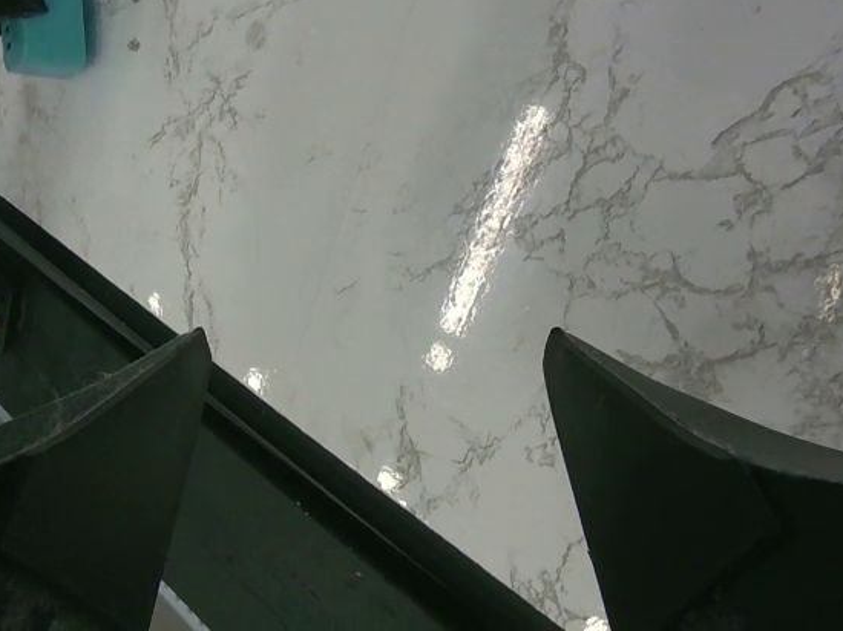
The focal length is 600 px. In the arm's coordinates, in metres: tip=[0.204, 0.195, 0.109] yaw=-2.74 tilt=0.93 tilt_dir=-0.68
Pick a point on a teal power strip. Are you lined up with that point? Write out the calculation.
Teal power strip: at (45, 45)
Where the gripper would land if lowered vertically: (512, 300)
Gap right in the image ≈ -0.247 m
Gap up in the image ≈ 0.125 m
Image right, in the arm's axes = (cos(yaw), sin(yaw)) = (cos(-2.74), sin(-2.74)) = (-0.920, -0.391)
Image up, in the arm's axes = (-sin(yaw), cos(yaw)) = (0.391, -0.920)
Move = gap right * image right + gap up * image up = -0.247 * (-0.920, -0.391) + 0.125 * (0.391, -0.920) = (0.276, -0.018) m
Target = tip + move = (0.204, 0.195) + (0.276, -0.018) = (0.480, 0.177) m
Length of the move = sqrt(0.276^2 + (-0.018)^2) = 0.277 m
Lined up (within 0.02 m)? 0.277 >= 0.02, so no
